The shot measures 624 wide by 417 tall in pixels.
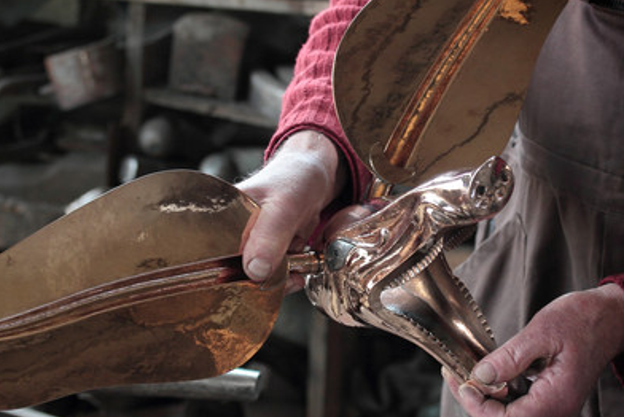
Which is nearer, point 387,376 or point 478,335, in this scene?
point 478,335

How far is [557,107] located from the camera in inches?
38.6

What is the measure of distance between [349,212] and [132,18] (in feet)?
5.61

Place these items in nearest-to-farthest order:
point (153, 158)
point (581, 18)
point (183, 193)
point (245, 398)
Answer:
point (183, 193)
point (581, 18)
point (245, 398)
point (153, 158)

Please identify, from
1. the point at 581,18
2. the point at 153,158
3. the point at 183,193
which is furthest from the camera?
the point at 153,158

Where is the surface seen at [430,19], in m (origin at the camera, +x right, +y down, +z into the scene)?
(0.09, -0.15, 0.75)

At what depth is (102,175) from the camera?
248 centimetres

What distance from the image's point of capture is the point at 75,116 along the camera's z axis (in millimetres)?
2895

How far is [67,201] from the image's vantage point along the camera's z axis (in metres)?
2.36

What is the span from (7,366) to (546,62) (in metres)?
0.59

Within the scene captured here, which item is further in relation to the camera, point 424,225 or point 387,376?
point 387,376

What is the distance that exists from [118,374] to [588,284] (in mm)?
476

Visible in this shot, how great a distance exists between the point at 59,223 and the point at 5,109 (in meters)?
2.31

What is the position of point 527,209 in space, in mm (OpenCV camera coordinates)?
(229, 1, 1039)

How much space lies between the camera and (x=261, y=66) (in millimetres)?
2458

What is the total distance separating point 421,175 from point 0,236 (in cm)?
182

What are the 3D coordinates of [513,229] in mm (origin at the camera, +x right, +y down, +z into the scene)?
(219, 23, 1065)

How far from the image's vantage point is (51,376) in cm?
75

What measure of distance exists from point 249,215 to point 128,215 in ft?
0.31

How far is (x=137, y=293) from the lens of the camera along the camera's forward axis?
741 millimetres

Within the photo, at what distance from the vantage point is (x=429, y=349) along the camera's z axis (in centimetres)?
82

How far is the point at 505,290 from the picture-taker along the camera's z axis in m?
1.08
